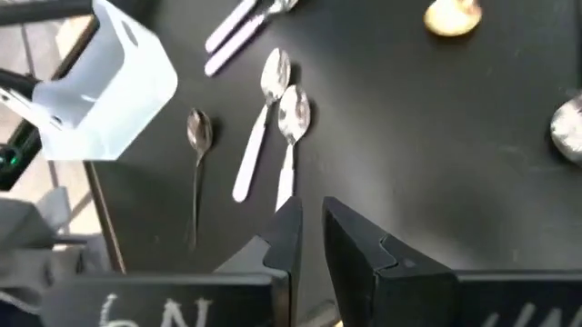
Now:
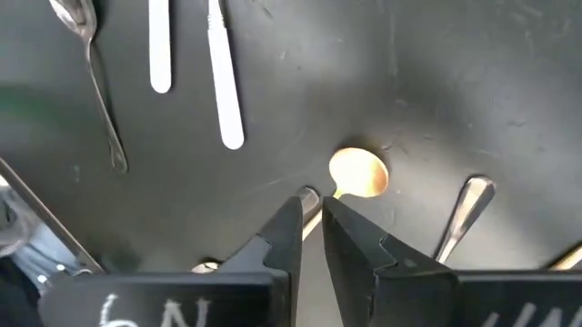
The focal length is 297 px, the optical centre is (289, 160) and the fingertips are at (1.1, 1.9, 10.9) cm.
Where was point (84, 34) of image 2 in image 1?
[199, 151]
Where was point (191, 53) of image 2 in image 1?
[266, 181]
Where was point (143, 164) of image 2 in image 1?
[207, 245]
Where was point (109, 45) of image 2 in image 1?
[213, 159]
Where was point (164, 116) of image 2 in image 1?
[234, 217]
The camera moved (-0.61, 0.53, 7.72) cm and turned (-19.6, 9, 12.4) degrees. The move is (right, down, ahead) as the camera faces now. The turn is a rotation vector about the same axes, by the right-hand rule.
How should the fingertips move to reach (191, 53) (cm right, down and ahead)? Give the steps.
In image 1: (266, 181)
Lens distortion: small
Corrected for the turn = (266, 181) rotated by (19.6, -9, -12.4) degrees = (210, 87)
Disparity in y = 87 − 53 = 34 px
Pixels from centre = 87 − 160 = -73 px
Depth = (focal length × move down − pixels from centre × move ahead) ÷ disparity = (297 × 0.53 − (-73) × 7.72) ÷ 34 = (157.41 − (-563.56)) ÷ 34 = 720.97 ÷ 34 = 21.2 cm
Right of the camera = (x − centre x) × depth ÷ focal length = (191 − 289) × 21.2 ÷ 297 = -7.0 cm
Down from the camera = (y − centre y) × depth ÷ focal length = (53 − 160) × 21.2 ÷ 297 = -7.6 cm
From the fingertips = (right, down, depth) − fingertips = (-7.0, -7.6, 21.2) − (1.1, 1.9, 10.9) = (-8.1, -9.5, 10.3) cm
Between the fingers? no
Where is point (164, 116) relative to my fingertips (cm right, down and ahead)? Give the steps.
In image 1: (234, 217)
Lens distortion: small
Corrected for the turn = (234, 217) rotated by (19.6, -9, -12.4) degrees = (188, 131)
Disparity in x = 188 − 164 = 24 px
Pixels from centre = 188 − 289 = -101 px
Depth = (focal length × move right − pixels from centre × move ahead) ÷ disparity = (297 × (-0.61) − (-101) × 7.72) ÷ 24 = (-181.17 − (-779.72)) ÷ 24 = 598.55 ÷ 24 = 24.9 cm
Right of the camera = (x − centre x) × depth ÷ focal length = (164 − 289) × 24.9 ÷ 297 = -10.5 cm
Down from the camera = (y − centre y) × depth ÷ focal length = (116 − 160) × 24.9 ÷ 297 = -3.7 cm
From the fingertips = (right, down, depth) − fingertips = (-10.5, -3.7, 24.9) − (1.1, 1.9, 10.9) = (-11.6, -5.6, 14.0) cm
Between the fingers? no
